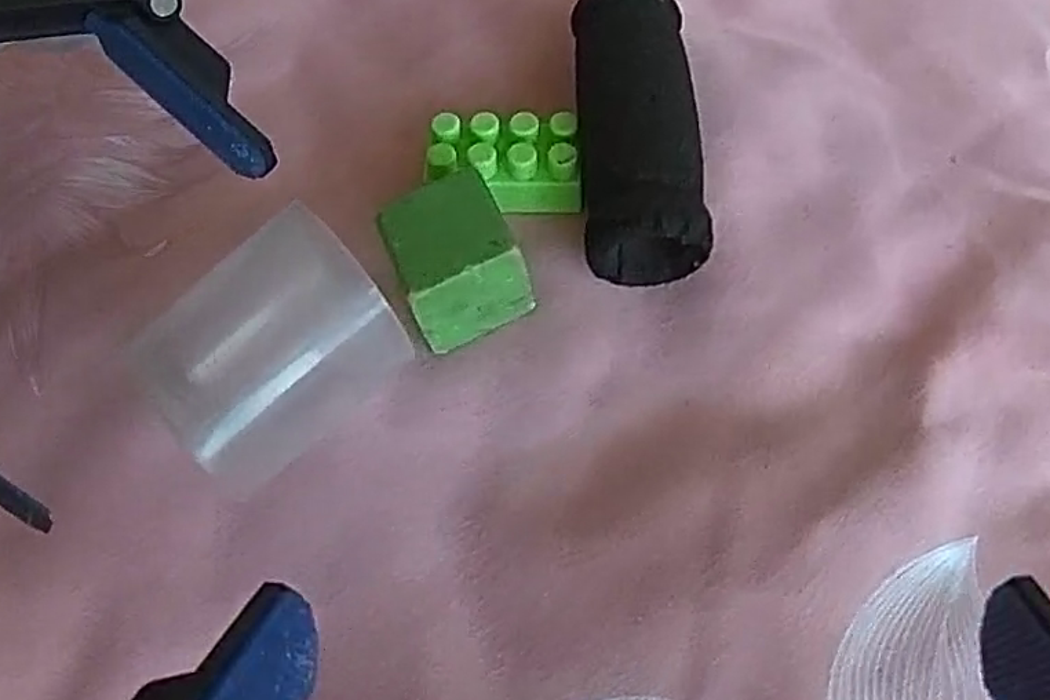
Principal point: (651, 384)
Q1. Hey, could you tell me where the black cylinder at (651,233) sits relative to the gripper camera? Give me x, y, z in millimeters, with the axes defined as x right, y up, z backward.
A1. (1, 31, -200)

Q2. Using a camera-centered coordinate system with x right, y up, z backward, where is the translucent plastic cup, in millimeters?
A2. (-77, 5, -169)

